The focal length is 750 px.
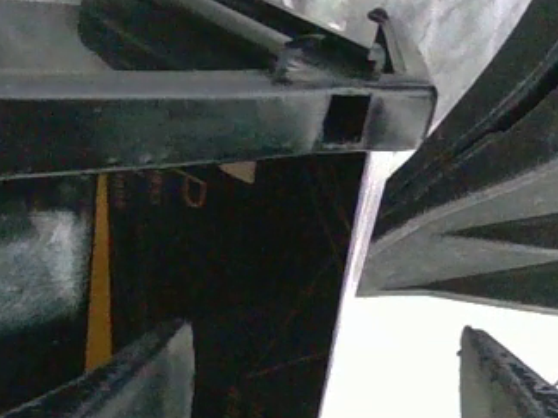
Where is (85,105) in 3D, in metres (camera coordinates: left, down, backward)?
(0.021, -0.011, -0.084)

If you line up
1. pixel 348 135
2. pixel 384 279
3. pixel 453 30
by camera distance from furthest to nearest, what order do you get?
pixel 453 30 > pixel 384 279 > pixel 348 135

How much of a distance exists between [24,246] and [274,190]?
0.067 meters

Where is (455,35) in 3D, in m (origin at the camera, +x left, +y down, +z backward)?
(-0.052, -0.051, -0.218)

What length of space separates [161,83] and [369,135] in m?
0.031

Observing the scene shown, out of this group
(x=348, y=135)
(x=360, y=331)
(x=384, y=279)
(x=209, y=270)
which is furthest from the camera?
(x=360, y=331)

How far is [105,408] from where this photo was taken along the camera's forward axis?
0.099 meters

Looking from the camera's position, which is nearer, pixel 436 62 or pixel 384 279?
pixel 384 279

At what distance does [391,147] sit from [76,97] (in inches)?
1.83

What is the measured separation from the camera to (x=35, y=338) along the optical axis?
0.180 meters

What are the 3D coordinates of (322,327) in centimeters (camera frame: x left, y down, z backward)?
(-0.8, 2.1, -13.1)

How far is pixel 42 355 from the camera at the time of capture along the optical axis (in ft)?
0.601

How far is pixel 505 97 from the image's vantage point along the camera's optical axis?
162mm

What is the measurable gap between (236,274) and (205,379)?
0.098 ft

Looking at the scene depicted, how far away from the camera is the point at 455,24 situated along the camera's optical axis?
21.6 centimetres

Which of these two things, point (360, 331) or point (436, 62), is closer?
point (436, 62)

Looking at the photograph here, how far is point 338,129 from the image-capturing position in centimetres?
10.5

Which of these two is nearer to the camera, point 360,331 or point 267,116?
point 267,116

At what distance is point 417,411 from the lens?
30.7 cm

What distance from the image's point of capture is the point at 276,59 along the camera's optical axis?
0.348 ft

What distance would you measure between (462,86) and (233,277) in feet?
0.390

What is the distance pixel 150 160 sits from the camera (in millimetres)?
92

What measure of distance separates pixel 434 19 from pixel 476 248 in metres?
0.071
